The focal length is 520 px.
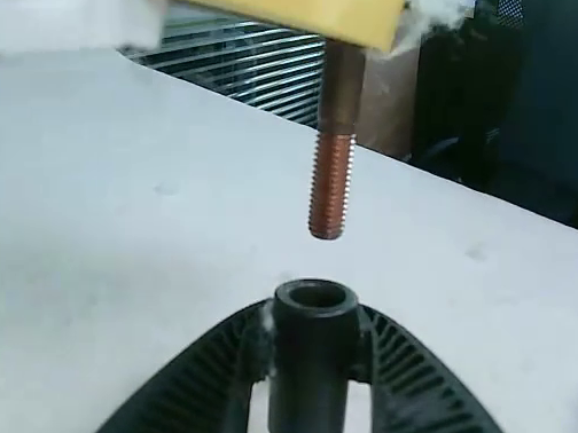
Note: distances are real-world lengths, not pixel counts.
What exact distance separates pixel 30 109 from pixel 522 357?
1.509ft

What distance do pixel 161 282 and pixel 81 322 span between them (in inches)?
1.92

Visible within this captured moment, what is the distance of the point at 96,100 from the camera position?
0.527m

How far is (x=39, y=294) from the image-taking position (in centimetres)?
29.7

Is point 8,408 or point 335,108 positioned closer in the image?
point 335,108

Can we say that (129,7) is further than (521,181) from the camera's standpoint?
No

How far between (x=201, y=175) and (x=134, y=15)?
35.2 cm

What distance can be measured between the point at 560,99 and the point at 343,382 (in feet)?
1.871

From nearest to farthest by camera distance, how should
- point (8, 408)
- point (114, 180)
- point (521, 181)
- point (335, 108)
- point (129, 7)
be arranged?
1. point (129, 7)
2. point (335, 108)
3. point (8, 408)
4. point (114, 180)
5. point (521, 181)

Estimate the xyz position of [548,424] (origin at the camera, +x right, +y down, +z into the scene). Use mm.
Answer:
(130, 104, 248)

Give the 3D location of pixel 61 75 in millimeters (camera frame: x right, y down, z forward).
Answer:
(-239, -149, 573)

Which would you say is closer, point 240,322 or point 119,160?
point 240,322

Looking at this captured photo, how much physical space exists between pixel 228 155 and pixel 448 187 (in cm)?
19.2

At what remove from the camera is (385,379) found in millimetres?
100

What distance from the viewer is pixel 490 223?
398 mm

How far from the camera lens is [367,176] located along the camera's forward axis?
44.3cm

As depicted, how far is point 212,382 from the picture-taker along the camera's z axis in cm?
10.0

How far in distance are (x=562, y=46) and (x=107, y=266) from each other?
0.516 metres

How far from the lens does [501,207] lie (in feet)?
1.377

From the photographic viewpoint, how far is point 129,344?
0.895 feet

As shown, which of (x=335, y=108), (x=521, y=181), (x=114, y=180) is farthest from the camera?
(x=521, y=181)

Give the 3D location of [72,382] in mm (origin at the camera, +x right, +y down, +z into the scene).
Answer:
(-102, 78, 251)

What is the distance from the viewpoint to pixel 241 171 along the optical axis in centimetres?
43.2
